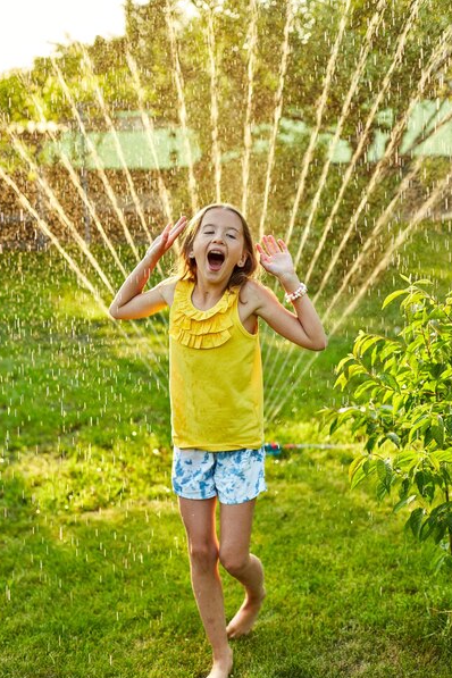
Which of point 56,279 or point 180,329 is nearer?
point 180,329

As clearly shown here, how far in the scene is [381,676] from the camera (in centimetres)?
300

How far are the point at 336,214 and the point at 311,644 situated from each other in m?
7.03

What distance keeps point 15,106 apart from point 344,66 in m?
4.58

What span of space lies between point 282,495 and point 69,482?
1.20 meters

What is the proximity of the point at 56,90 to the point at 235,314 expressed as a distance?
9.92 metres

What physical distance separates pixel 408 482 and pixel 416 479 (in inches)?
4.7

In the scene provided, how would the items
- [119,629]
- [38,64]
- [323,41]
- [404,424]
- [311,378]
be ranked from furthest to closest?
[38,64]
[323,41]
[311,378]
[119,629]
[404,424]

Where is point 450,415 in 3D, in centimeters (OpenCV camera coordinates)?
(67, 23, 250)

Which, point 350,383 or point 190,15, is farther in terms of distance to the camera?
point 190,15

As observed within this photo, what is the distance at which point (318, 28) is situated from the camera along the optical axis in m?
9.68

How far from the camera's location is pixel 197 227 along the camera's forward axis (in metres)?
2.95

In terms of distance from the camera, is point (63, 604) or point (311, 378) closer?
point (63, 604)

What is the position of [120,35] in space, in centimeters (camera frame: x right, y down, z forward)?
(-133, -383, 1062)

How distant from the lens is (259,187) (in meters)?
10.2

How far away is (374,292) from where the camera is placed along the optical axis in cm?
965

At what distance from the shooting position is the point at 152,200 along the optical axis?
498 inches

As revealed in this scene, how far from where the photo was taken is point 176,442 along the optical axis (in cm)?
290

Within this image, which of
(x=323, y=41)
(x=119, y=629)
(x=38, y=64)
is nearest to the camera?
(x=119, y=629)

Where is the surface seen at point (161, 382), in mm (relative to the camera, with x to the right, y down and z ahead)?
(-504, 339, 6612)

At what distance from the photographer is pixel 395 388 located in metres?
2.84

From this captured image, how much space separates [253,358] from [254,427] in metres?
0.23

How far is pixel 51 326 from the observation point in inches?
324
